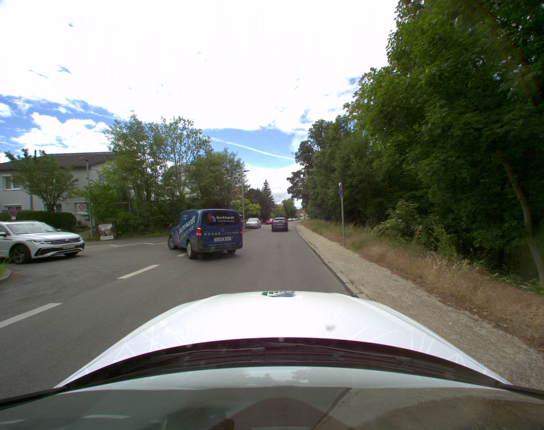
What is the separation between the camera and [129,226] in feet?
57.0

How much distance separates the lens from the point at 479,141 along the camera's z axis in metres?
4.52

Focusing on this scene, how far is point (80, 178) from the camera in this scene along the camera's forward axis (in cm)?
1933

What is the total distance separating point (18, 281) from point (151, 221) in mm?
13292

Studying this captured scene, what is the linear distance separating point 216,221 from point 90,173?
66.1ft

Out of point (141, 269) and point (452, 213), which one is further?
point (452, 213)

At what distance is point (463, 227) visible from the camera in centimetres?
937

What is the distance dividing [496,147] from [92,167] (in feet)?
89.6

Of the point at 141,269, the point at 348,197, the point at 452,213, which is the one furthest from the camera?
the point at 348,197

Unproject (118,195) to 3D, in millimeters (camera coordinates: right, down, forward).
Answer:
(-13523, -1502, 17471)

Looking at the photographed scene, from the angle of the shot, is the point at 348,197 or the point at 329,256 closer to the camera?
the point at 329,256

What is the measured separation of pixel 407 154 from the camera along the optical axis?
5522 millimetres

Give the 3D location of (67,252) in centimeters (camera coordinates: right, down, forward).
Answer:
(-868, 159, 847)

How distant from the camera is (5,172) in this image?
63.1ft

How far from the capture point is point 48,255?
7.89 m

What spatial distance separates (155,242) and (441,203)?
58.5ft

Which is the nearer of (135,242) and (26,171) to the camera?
(135,242)

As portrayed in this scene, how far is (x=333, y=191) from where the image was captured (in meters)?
14.5

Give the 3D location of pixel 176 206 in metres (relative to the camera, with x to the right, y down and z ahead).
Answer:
(-8.82, -0.60, 18.05)

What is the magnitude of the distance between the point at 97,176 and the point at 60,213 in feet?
14.9

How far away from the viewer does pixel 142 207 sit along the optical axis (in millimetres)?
16807

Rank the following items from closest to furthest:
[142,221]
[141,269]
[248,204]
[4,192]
[141,269] → [142,221] → [4,192] → [248,204]

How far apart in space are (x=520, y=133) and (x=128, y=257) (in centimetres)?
1213
